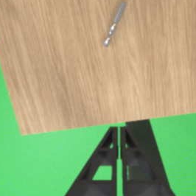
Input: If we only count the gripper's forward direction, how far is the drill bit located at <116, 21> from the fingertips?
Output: Approx. 28.5 centimeters.
